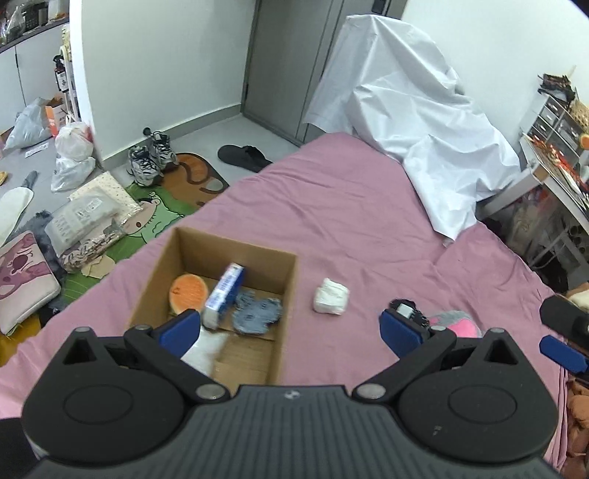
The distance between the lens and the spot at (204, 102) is 131.0 cm.
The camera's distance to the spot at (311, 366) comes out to 31.9 cm.
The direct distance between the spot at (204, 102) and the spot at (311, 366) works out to 145.4 cm.
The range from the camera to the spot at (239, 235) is 41.9 cm.
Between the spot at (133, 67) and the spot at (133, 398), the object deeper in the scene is the spot at (133, 67).
